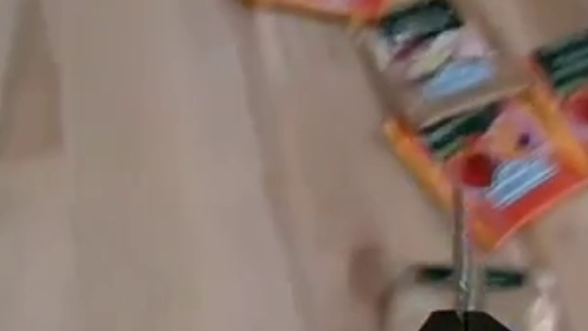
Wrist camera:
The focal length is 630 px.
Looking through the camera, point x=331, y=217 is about 27 centimetres away.
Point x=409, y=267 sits 25 centimetres from the camera.
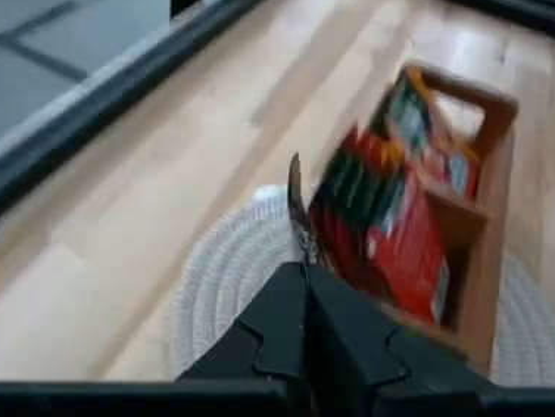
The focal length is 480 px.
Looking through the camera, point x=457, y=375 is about 6 centimetres away.
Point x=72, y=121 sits 28 centimetres from the camera.
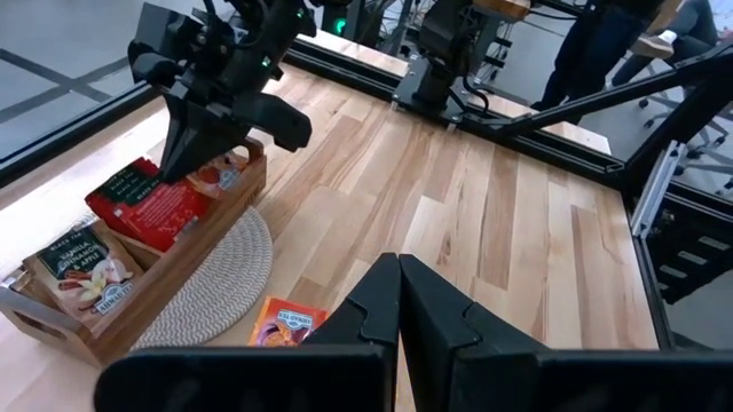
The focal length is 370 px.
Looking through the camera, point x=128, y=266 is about 31 centimetres away.
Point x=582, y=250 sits 51 centimetres from the camera.
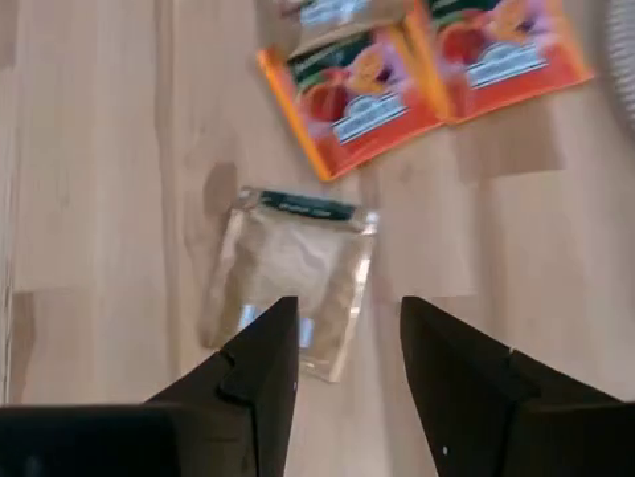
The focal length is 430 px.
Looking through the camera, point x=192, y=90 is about 22 centimetres away.
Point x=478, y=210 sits 19 centimetres from the camera.
